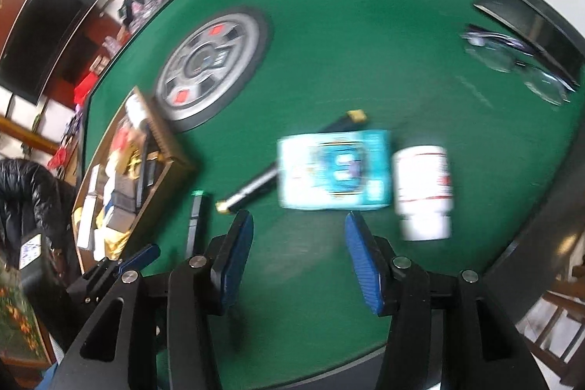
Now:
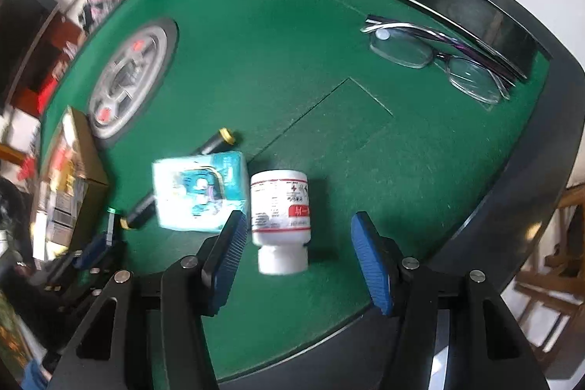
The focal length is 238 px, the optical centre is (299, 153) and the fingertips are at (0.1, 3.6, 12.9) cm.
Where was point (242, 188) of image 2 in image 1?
[388, 163]
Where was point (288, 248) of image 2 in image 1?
[438, 215]
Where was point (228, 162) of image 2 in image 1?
[375, 138]
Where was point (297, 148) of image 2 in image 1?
[424, 131]
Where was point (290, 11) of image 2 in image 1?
[389, 10]
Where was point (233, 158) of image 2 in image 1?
[379, 135]
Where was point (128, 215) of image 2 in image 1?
[229, 196]
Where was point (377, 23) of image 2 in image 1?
[476, 32]
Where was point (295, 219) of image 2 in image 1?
[446, 188]
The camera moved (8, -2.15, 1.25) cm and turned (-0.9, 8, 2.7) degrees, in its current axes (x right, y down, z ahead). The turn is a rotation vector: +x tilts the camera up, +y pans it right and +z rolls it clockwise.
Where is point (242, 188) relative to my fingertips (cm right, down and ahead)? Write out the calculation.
Match in image 1: (388, 163)
Lens distortion: small
Without the rotation = (388, 163) rotated by (0.9, -8, -2.7) degrees = (352, 156)
Shift in x = 352 - 242 = 110 px
Pixels from centre = 352 - 299 = 53 px
Depth = (focal length · move right - pixels from centre · move ahead) / shift = (238 · 8 - 53 · 1.25) / 110 = (1904 - 66.25) / 110 = 1837.75 / 110 = 16.7 cm
Right of the camera = (x - centre x) · depth / focal length = (242 - 299) · 16.7 / 238 = -4.0 cm
Down from the camera = (y - centre y) · depth / focal length = (188 - 153) · 16.7 / 238 = 2.5 cm
Offset = (right, down, depth) - fingertips = (-4.0, 2.5, 16.7) - (0.1, 3.6, 12.9) = (-4.1, -1.1, 3.8) cm
Is that point where the fingertips would close? no
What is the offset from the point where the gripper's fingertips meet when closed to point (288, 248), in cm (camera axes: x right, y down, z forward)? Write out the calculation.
Match in image 1: (438, 215)
Lens distortion: too large to triangulate
Estimated depth ≈ 13.5 cm
Right of the camera ≈ -0.7 cm
Down from the camera ≈ 5.7 cm
Offset = (right, down, depth) - fingertips = (-0.7, 5.7, 13.5) - (0.1, 3.6, 12.9) = (-0.8, 2.1, 0.6) cm
Is that point where the fingertips would close? no
